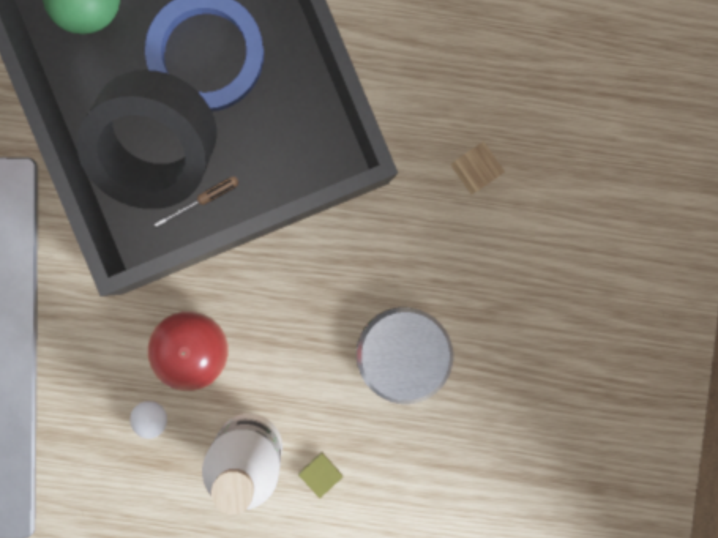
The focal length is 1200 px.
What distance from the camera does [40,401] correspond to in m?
1.076

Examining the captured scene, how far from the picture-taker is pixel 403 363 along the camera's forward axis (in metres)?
1.054

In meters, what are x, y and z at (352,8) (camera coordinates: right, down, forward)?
(-0.006, -0.237, 1.089)

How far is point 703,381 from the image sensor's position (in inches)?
43.34

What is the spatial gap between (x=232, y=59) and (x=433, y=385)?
0.344 meters

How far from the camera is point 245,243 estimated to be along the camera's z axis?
1.084 m

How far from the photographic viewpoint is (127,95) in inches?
38.42

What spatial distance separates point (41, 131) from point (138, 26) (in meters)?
0.172

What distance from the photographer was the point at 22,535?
1.063m

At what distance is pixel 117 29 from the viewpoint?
1.077 m

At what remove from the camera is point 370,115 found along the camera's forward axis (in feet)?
3.179

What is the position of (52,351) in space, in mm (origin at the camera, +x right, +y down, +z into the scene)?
(-275, 74, 1076)

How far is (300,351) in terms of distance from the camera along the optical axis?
42.74 inches

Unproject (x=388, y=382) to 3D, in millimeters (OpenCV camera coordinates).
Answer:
(26, 99, 1054)
